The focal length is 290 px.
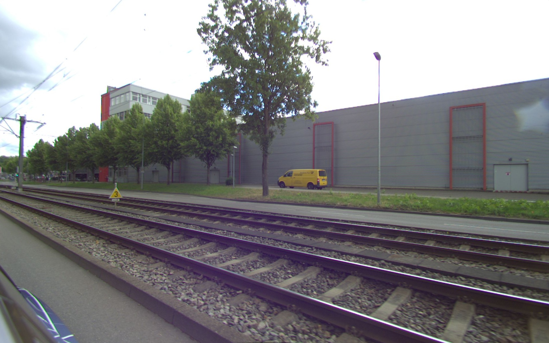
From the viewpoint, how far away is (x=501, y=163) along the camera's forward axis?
24.4 m

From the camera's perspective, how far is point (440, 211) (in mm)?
13509

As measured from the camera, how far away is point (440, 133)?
2730cm

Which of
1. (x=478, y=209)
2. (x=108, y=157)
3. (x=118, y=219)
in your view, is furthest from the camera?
(x=108, y=157)

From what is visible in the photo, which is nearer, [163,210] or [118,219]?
[118,219]

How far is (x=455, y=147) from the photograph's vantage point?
2657 centimetres

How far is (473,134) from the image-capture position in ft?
84.2

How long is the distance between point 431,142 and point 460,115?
10.8ft

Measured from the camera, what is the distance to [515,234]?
806 cm

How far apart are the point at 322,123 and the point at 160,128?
22.7 m

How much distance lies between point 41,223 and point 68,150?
59265 mm

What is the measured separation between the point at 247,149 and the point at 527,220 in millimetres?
34675

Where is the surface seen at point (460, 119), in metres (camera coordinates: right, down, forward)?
(17.56, -4.57, 26.36)

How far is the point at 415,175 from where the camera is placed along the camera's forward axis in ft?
93.6

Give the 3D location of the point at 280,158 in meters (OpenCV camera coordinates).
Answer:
(1.42, -1.63, 38.73)

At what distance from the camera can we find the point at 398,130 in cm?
2966

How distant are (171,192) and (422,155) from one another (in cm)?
2920

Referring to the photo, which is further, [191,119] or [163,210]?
[191,119]

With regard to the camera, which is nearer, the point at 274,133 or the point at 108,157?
the point at 274,133

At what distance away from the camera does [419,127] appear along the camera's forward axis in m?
28.4

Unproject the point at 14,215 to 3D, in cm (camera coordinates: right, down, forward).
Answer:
(-976, 166, 1090)

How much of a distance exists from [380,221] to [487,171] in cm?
2039

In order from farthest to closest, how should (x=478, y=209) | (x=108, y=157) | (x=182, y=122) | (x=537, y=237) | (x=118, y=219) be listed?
(x=108, y=157), (x=182, y=122), (x=478, y=209), (x=118, y=219), (x=537, y=237)
